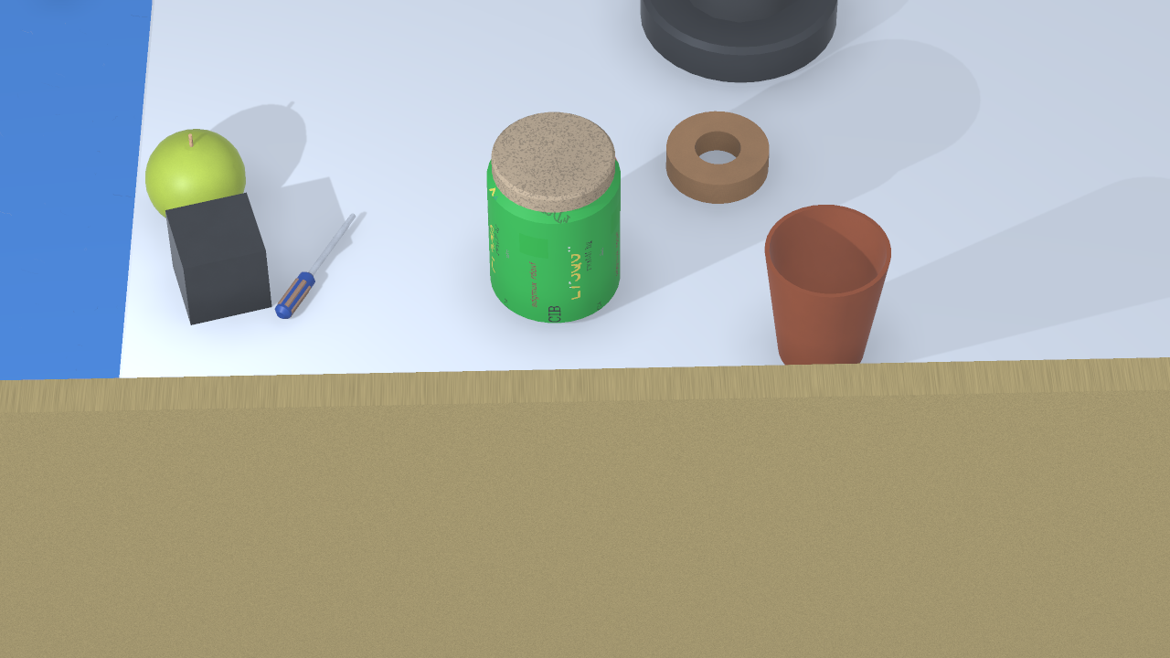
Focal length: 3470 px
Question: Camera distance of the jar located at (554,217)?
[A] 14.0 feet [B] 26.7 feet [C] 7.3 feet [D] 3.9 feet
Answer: C

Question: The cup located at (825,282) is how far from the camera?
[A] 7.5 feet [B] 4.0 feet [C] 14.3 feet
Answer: A

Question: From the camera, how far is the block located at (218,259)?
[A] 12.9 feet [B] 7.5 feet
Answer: B

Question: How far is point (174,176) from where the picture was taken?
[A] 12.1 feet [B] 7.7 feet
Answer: B

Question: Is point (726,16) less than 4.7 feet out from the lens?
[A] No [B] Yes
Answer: A

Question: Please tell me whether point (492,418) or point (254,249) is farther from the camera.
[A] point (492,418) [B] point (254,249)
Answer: B

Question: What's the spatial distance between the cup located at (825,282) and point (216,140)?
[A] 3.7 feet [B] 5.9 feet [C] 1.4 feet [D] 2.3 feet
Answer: C

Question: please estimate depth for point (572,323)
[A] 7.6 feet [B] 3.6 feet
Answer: A

